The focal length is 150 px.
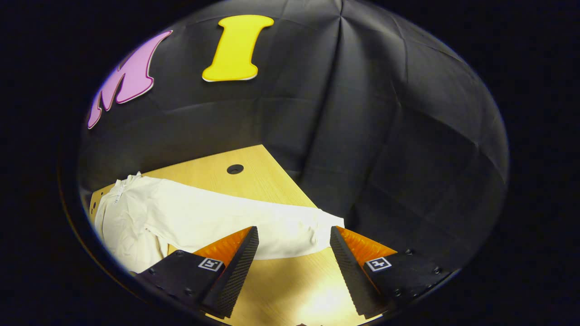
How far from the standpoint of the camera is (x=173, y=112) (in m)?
0.304

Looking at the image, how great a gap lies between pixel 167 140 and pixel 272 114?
40.1cm

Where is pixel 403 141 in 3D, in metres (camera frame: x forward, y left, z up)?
(0.363, -0.366, 0.095)

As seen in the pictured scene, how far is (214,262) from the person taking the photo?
0.212 ft

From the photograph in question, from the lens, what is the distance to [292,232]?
266 millimetres

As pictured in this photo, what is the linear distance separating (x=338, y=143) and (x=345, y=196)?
28.4 centimetres

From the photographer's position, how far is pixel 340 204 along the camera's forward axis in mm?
658

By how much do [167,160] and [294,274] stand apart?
57.4 centimetres

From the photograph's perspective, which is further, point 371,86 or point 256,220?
point 371,86

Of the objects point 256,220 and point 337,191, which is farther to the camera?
point 337,191

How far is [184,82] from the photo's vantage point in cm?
25.9

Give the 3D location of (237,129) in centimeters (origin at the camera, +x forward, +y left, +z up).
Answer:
(49.1, 19.5, 15.4)

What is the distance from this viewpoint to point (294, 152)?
64.1 cm

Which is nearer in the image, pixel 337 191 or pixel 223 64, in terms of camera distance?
pixel 223 64

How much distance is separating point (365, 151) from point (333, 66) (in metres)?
0.395

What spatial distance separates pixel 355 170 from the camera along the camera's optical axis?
1.783 feet

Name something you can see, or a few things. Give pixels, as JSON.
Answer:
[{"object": "cuff", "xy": [328, 226]}]

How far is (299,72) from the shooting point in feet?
1.386
